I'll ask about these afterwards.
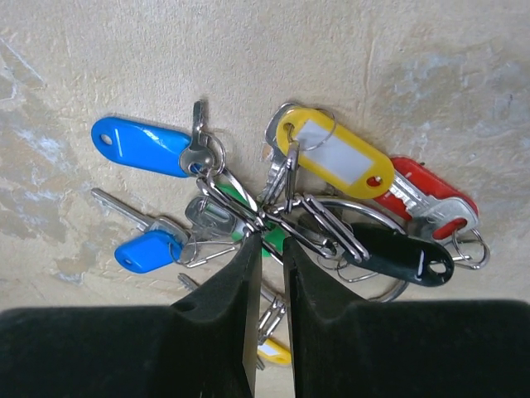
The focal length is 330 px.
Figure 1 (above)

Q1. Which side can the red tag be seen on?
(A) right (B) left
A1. A

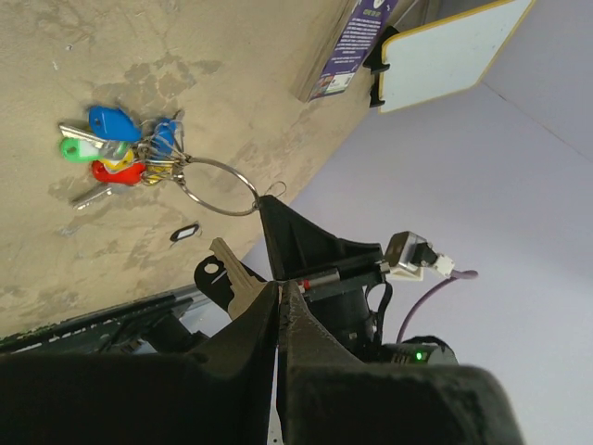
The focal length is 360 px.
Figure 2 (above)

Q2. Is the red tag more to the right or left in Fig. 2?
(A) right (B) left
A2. B

